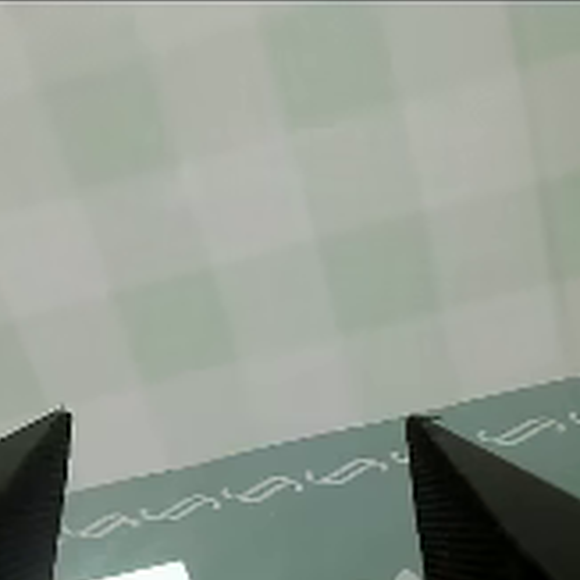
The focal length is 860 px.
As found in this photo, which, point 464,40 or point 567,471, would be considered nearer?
point 464,40

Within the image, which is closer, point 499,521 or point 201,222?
point 499,521

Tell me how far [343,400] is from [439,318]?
49mm

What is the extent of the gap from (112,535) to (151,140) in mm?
167

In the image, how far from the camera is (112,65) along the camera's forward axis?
293mm

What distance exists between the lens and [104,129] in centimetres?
30.0

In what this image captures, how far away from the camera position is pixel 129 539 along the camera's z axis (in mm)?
355

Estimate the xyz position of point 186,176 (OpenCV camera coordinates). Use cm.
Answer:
(-3.7, -4.1, 30.6)

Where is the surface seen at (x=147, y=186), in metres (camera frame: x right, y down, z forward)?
(-0.051, -0.037, 0.307)

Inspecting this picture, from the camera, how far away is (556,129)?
0.30 meters

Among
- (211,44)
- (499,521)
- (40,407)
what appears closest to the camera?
(499,521)

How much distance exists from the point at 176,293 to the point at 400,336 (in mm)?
86

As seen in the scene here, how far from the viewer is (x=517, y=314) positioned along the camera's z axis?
1.061ft

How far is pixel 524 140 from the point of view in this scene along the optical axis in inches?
11.90

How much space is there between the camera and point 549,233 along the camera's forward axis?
1.028ft

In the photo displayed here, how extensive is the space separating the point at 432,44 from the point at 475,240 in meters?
0.07

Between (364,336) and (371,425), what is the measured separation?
1.50 inches

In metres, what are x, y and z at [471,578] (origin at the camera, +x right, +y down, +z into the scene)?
(0.021, 0.033, 0.098)

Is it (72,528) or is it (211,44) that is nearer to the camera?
(211,44)

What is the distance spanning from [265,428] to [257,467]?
0.02 metres

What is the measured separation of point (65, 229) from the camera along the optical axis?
312 millimetres

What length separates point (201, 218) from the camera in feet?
1.02

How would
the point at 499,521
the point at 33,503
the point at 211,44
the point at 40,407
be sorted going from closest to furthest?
1. the point at 499,521
2. the point at 33,503
3. the point at 211,44
4. the point at 40,407
